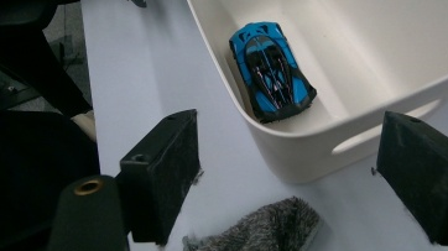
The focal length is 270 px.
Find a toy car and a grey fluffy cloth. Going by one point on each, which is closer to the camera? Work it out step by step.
Toy car: at (281, 90), depth ≈ 28.3 cm
Grey fluffy cloth: at (276, 230), depth ≈ 21.7 cm
Comparison: 21.7 < 28.3
Closer: grey fluffy cloth
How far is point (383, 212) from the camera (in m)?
0.245
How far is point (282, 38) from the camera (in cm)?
32.3
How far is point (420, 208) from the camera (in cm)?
7.7
